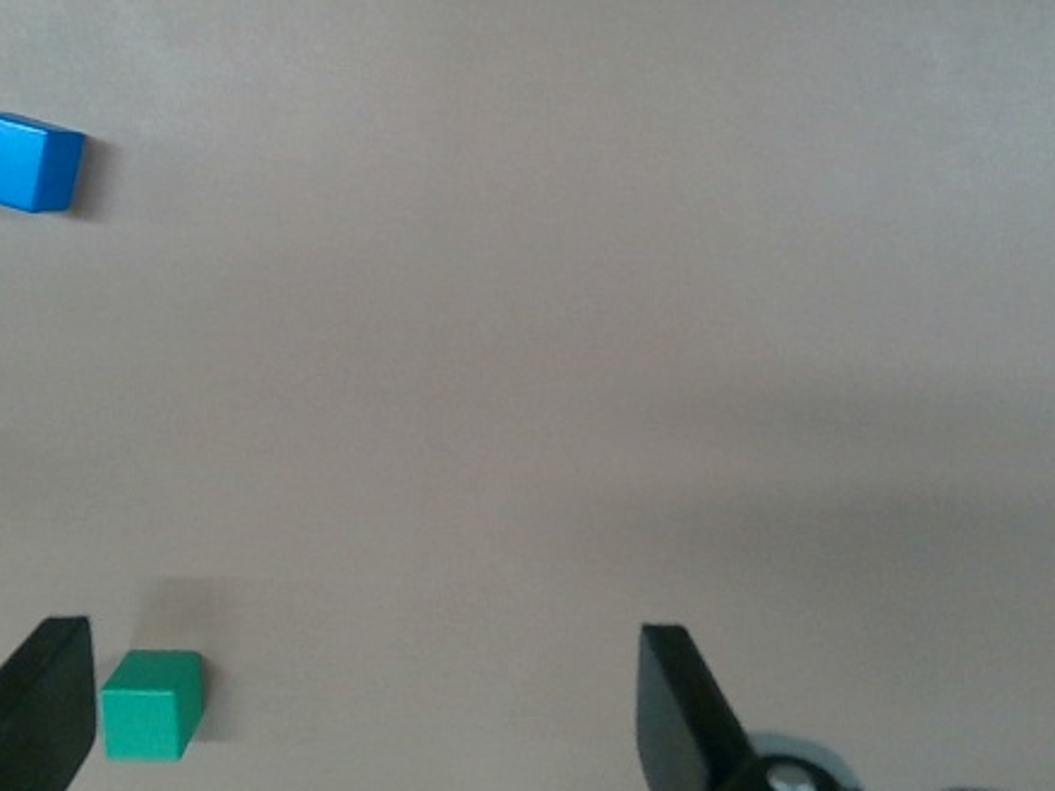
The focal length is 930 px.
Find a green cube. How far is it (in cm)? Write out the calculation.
Location: (152, 698)
Edges: (152, 650), (152, 758)
Span in pixels = 758 - 650 = 108 px
Real span ≈ 6.6 cm
Distance = focal length · real span / span in pixels = 930 · 6.6 / 108 = 56.8 cm
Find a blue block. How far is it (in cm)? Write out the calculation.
Location: (17, 161)
Edges: (8, 204), (29, 120)
Span in pixels = √((29 - 8)² + (204 - 120)²) = 87 px
Real span ≈ 5.0 cm
Distance = focal length · real span / span in pixels = 930 · 5.0 / 87 = 53.4 cm
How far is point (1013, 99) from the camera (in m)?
0.550
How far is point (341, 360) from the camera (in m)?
0.591
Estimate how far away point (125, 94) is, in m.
0.574
